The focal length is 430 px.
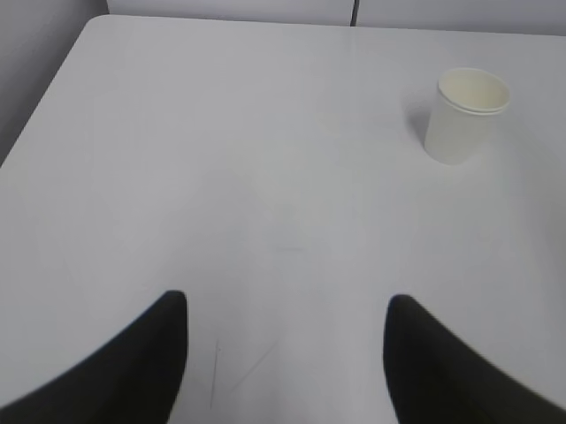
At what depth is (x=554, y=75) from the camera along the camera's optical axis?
61.1cm

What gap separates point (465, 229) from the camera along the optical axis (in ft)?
1.402

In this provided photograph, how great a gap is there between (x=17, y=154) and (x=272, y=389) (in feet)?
1.218

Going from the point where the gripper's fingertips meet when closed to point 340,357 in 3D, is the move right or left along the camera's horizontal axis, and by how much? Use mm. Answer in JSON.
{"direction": "right", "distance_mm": 42}

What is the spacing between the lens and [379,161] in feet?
1.601

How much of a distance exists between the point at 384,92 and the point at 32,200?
431 mm

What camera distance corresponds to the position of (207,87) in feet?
1.859

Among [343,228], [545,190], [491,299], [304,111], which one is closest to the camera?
[491,299]

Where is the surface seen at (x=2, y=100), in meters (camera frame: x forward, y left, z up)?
(0.547, 0.350, 0.122)

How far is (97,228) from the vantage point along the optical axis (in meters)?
0.413

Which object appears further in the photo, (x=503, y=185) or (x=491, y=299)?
(x=503, y=185)

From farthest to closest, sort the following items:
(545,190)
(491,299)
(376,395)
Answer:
(545,190), (491,299), (376,395)

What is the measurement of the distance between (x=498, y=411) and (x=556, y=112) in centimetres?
59.6

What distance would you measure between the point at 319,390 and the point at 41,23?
1.958 ft

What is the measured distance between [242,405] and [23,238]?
9.97 inches

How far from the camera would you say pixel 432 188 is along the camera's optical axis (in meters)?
0.463

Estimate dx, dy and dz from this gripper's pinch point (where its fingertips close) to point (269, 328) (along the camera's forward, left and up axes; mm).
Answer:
(233, 14, -74)

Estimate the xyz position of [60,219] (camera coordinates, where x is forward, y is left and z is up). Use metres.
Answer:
(0.419, 0.213, -0.021)

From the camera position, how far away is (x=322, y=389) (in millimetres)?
324

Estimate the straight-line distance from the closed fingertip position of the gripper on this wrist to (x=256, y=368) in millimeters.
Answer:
235

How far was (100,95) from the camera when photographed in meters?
0.547

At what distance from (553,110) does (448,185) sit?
0.214 m

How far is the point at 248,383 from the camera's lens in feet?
1.067

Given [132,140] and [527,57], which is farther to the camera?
[527,57]

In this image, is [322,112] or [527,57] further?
[527,57]

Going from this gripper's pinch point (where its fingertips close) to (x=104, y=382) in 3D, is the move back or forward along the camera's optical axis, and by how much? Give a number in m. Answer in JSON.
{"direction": "back", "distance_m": 0.045}

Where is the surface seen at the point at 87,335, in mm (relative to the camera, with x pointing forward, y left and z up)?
(346, 154, -108)
